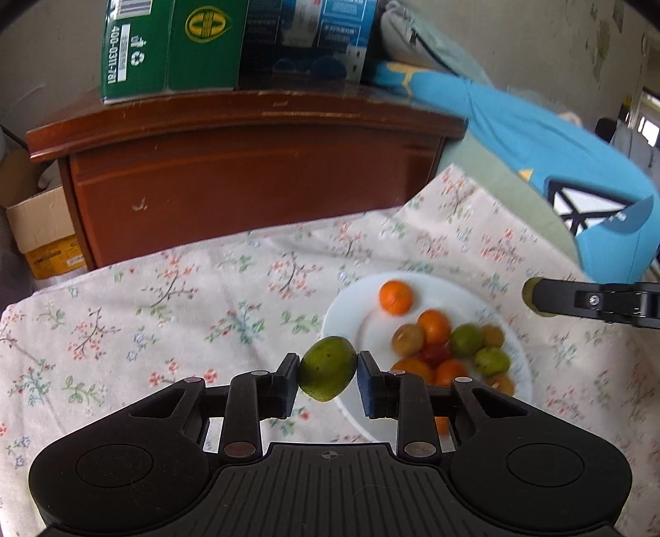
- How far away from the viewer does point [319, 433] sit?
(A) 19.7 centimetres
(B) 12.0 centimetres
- A
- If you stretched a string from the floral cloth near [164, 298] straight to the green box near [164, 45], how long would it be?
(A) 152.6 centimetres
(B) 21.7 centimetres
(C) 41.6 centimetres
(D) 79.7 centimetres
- B
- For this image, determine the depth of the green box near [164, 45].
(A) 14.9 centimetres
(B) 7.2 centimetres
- A
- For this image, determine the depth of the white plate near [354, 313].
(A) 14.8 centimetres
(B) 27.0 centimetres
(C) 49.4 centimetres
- B
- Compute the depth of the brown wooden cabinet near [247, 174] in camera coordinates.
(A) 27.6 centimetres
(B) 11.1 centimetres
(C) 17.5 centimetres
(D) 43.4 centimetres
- A
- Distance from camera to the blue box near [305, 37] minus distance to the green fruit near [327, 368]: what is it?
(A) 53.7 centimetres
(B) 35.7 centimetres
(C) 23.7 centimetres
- C
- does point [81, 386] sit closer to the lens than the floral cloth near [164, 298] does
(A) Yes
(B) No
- A
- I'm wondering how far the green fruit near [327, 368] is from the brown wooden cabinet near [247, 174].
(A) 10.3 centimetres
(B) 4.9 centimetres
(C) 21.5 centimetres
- C
